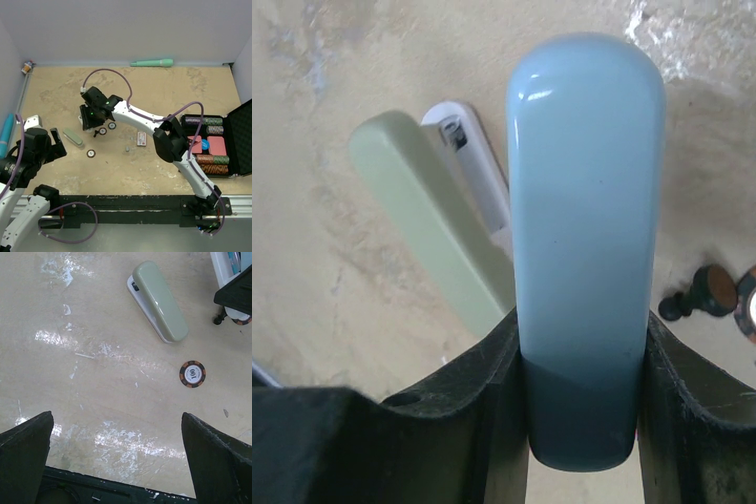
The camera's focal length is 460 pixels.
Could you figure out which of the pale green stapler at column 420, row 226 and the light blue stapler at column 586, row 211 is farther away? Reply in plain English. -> The farther one is the pale green stapler.
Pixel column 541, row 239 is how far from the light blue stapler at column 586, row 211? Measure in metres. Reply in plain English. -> Roughly 0.010 m in a straight line.
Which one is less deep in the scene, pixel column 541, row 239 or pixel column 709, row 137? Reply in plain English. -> Pixel column 541, row 239 sits closer.
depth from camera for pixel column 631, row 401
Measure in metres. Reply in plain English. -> Pixel column 631, row 401 sits about 0.100 m away.
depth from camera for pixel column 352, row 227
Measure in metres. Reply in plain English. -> The camera is 0.288 m from pixel column 352, row 227.
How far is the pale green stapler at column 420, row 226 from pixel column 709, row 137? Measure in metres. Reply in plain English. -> Roughly 0.116 m.
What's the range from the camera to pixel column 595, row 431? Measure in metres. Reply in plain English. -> Around 0.104 m.
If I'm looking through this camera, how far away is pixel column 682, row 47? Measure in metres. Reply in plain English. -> Approximately 0.157 m.
